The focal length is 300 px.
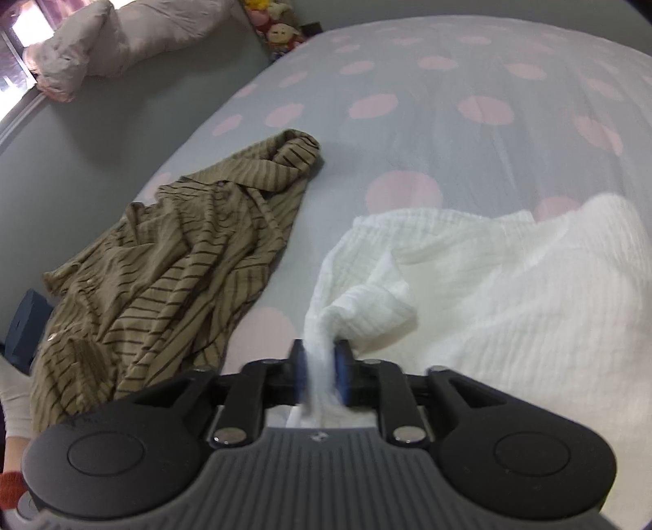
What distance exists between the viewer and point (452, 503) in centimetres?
3.7

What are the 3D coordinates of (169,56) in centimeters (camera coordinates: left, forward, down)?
(68.5, 99.0, -99.5)

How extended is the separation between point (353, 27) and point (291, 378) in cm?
101.1

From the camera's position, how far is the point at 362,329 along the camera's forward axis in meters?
0.14

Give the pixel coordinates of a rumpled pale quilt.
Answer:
[97, 41]

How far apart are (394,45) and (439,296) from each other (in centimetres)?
59.7

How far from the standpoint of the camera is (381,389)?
0.08 metres

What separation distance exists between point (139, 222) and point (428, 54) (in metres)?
0.53

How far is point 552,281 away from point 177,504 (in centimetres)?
19.0

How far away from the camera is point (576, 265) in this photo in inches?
5.50

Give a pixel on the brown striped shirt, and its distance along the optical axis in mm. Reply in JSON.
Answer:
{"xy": [183, 277], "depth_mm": 217}

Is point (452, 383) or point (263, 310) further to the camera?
point (263, 310)

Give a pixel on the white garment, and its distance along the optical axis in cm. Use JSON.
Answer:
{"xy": [509, 294], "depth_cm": 14.6}

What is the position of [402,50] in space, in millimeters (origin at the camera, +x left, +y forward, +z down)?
(-159, 452, -434)

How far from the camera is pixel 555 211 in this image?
180mm

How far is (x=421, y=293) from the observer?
0.16 m

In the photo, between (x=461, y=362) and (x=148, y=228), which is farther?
(x=148, y=228)

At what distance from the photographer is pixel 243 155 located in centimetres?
33.4

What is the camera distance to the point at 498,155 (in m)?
0.23

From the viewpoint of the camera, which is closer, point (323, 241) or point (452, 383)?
point (452, 383)
